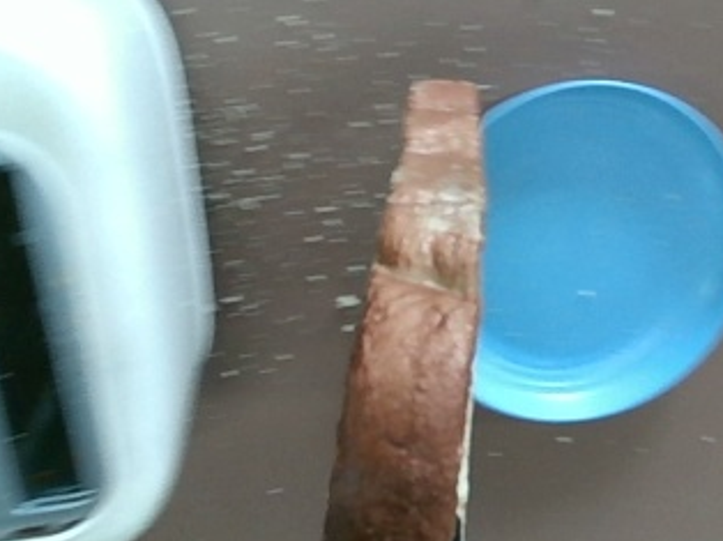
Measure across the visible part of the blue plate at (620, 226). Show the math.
Actual span ≈ 19.0 cm
Opposite edges: (612, 413), (624, 84)
Span in the image = sqrt((624 - 612)^2 + (413 - 84)^2) = 329 px
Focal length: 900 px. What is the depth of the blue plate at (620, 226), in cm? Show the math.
Distance from the camera = focal length * actual span / span in the image = 900 * 19.0 / 329 = 52.0 cm
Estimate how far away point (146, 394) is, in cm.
32.1
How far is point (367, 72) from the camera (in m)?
0.457
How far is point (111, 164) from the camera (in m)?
0.297
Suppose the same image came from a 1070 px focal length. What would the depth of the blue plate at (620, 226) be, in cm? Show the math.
Distance from the camera = focal length * actual span / span in the image = 1070 * 19.0 / 329 = 61.8 cm
